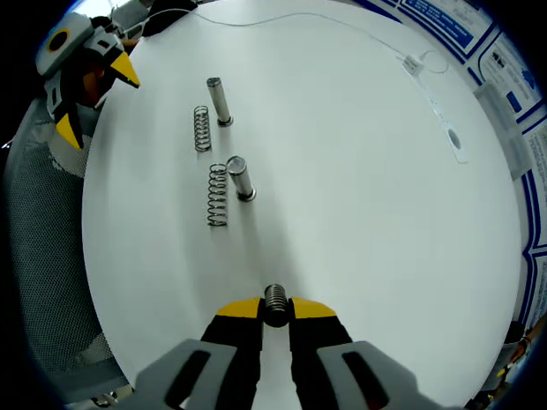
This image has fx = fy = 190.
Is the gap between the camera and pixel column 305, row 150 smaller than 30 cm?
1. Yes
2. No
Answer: 1
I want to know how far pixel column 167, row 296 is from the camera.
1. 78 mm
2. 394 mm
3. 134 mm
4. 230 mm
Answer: 3
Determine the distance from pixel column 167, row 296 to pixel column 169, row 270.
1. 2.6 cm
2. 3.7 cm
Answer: 1
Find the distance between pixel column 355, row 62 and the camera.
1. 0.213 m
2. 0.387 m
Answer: 1
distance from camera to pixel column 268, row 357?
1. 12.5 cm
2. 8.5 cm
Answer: 1
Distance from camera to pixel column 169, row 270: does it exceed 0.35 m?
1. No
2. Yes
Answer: 1
